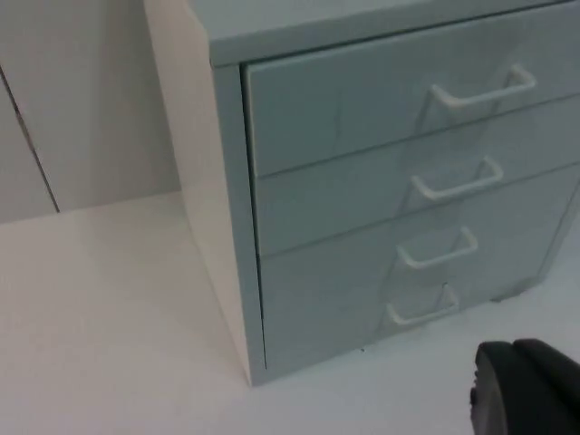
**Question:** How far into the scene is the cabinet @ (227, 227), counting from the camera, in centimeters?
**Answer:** 40.6 cm.

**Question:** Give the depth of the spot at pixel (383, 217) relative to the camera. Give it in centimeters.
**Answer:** 44.3 cm.

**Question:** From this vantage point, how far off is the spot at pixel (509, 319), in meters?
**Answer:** 0.593 m.

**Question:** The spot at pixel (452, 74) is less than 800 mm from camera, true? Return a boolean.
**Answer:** True

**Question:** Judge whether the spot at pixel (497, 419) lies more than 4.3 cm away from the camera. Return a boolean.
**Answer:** True

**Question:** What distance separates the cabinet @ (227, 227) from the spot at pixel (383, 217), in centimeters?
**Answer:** 12.6 cm.

